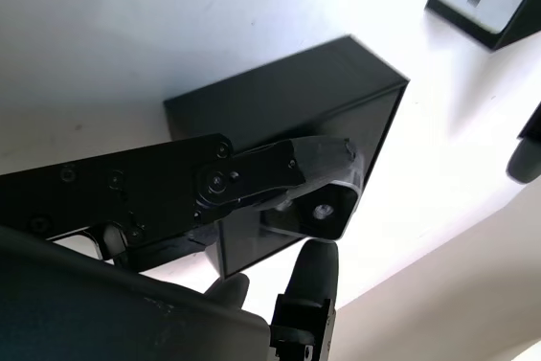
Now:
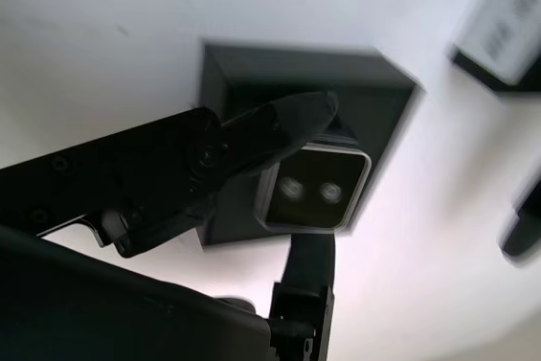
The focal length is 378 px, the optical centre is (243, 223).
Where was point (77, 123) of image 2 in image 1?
hidden
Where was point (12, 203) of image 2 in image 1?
on the gripper
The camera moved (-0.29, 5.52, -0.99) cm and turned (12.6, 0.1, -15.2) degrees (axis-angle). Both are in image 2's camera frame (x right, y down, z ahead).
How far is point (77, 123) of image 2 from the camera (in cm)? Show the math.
In image 1: hidden, so can't triangulate
Depth by eye ≈ 15.4 cm
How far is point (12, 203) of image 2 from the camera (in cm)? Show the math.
In image 1: it moves with the camera, so can't triangulate
Depth by eye ≈ 6.9 cm
